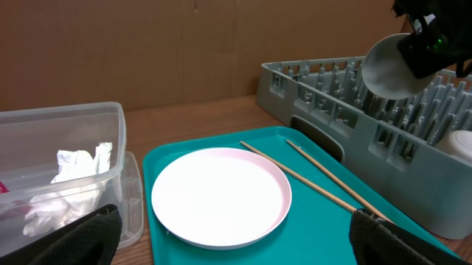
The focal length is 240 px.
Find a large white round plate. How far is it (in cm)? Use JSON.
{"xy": [222, 194], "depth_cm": 33.8}
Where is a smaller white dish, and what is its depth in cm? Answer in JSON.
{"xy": [454, 144], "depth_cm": 28.9}
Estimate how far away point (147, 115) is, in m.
0.558
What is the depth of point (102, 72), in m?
0.518
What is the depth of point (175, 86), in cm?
59.9
